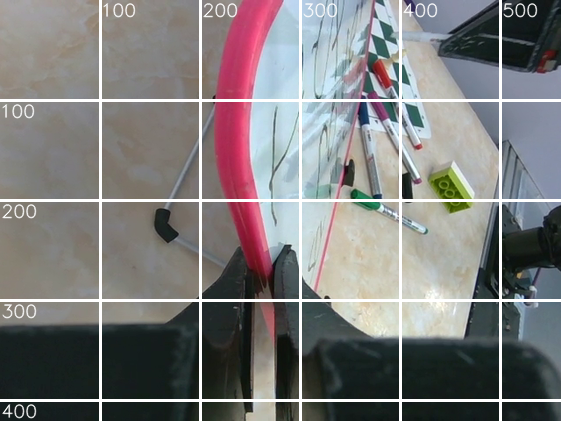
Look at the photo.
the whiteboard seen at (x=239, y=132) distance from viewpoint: 7.7 cm.
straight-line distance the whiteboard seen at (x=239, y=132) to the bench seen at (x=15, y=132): 22.6 cm.
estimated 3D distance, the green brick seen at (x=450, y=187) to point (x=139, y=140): 44.7 cm.
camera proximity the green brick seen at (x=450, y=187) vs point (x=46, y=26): Point (x=46, y=26).
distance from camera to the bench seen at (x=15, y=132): 23.2 cm.
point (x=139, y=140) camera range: 28.5 cm.
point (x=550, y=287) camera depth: 74.5 cm.
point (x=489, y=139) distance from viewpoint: 78.5 cm.
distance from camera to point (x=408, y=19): 69.8 cm.
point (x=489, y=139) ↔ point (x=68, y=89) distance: 78.0 cm.
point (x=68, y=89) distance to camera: 26.1 cm.
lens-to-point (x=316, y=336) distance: 7.4 cm.
